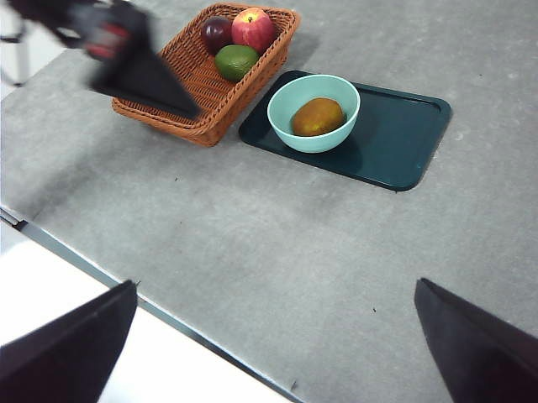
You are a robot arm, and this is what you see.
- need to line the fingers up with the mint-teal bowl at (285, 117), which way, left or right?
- Right.
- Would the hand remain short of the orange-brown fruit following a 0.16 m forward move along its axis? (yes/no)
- Yes.
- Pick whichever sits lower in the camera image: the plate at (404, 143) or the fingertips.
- The fingertips.
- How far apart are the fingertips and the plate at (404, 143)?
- About 0.420 m.
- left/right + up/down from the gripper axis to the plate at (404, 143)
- 0.168 m right; 0.038 m down.
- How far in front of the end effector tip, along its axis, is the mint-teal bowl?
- About 0.428 m.
